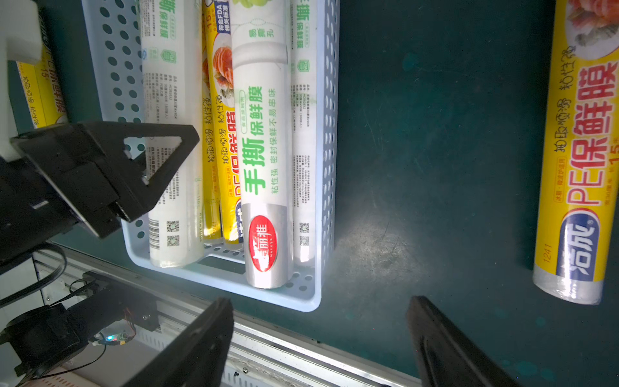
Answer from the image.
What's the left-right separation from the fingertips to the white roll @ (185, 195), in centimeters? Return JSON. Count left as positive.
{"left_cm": 13.7}
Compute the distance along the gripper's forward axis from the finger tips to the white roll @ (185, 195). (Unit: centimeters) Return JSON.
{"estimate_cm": 13.0}
